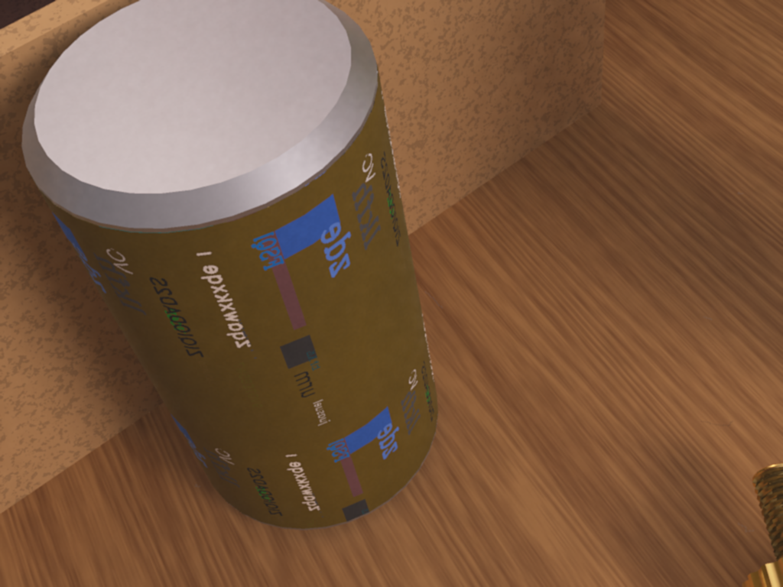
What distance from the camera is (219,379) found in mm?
196

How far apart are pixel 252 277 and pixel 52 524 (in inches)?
5.15

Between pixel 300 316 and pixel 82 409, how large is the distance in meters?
0.11

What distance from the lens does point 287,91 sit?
17.1 cm

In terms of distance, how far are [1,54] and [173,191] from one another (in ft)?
0.20

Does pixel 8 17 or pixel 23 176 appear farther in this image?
pixel 8 17

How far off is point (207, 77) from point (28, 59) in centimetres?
4.5

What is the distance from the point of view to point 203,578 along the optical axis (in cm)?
24.9

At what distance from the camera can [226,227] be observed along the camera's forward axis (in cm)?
16.2

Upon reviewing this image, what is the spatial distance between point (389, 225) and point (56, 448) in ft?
0.42

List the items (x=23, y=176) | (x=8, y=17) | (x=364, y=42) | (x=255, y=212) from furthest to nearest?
1. (x=8, y=17)
2. (x=23, y=176)
3. (x=364, y=42)
4. (x=255, y=212)

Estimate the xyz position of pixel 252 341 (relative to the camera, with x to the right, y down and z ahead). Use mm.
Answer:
(-26, 9, 185)

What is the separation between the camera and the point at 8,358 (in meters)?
0.24

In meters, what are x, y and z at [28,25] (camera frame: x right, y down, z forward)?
(-0.073, -0.054, 0.198)

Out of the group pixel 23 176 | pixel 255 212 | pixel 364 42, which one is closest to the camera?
pixel 255 212

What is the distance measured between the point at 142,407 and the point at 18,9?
221 millimetres

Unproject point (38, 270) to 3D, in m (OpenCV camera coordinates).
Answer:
(-0.082, -0.005, 0.229)

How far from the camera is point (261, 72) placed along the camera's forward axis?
6.92 inches

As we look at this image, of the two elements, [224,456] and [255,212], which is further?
[224,456]

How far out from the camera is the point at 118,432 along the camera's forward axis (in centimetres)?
27.9

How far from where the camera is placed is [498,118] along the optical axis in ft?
1.00

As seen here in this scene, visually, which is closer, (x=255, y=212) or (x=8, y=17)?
(x=255, y=212)

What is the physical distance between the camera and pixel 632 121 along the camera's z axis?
1.081ft
